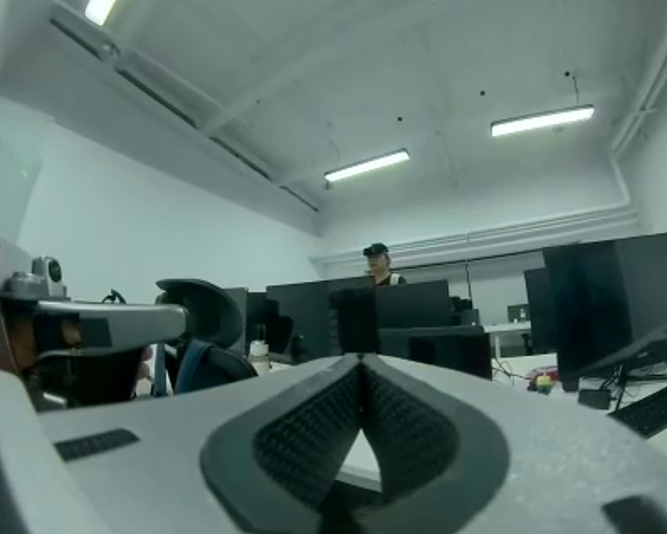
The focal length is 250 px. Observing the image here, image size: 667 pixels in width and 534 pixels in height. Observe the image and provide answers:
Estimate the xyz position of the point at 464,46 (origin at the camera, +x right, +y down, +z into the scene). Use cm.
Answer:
(124.0, -212.0, 169.3)

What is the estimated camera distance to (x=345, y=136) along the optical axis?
3275 millimetres

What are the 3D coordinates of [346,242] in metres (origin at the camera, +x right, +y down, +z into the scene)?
(0.258, -0.471, 4.893)

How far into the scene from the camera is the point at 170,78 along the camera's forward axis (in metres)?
2.186

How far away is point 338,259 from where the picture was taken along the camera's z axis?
454.4 centimetres

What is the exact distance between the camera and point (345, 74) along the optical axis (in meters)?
2.251

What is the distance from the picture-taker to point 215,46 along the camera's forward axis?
1.875m

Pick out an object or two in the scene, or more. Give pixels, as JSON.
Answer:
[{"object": "person", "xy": [378, 266]}]

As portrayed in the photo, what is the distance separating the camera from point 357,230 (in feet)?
15.656

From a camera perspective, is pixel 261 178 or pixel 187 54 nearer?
pixel 187 54

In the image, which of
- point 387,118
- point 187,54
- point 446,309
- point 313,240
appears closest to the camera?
point 446,309

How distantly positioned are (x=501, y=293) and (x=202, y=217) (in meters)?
4.363

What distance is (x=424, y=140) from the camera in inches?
123.10

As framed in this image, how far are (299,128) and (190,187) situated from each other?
5.382ft

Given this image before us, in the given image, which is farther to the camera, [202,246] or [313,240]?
[313,240]

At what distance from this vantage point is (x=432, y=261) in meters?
3.957

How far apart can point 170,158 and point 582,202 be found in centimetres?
556.3

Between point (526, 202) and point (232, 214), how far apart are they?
431.7cm
